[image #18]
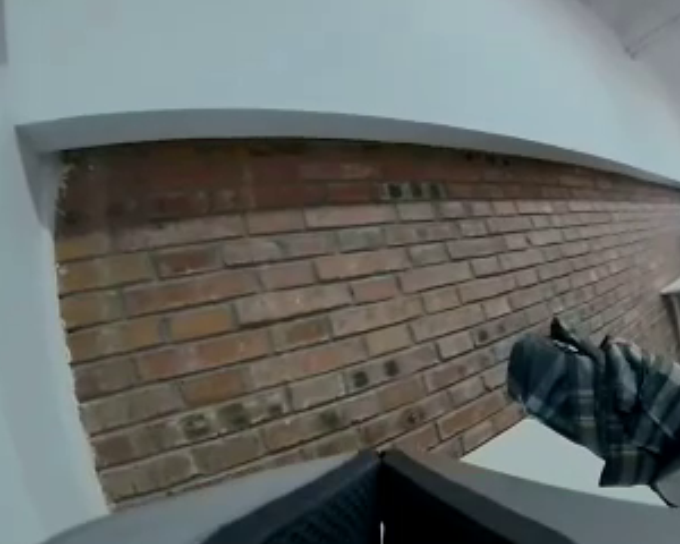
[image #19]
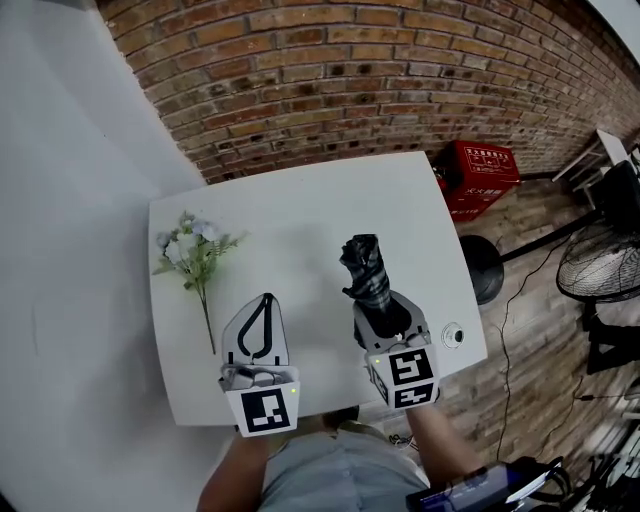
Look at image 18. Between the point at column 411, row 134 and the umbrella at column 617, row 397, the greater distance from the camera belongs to the point at column 411, row 134.
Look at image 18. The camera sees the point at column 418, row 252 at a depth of 32.7 inches.
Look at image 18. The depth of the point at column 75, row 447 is 17.5 inches.
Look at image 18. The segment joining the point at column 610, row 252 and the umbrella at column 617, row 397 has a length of 62.3 inches.
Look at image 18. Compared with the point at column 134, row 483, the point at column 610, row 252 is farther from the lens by 31.0 inches.
